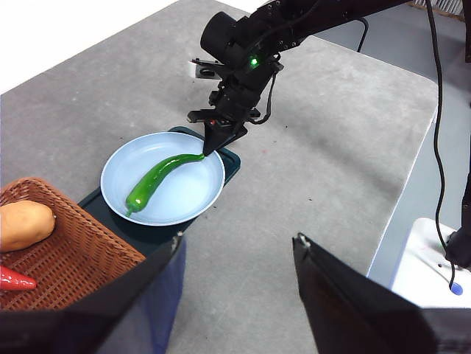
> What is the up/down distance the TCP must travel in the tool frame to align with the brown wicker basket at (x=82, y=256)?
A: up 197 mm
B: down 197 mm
B
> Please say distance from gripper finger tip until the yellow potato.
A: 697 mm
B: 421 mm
B
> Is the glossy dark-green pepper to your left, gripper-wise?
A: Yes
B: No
A
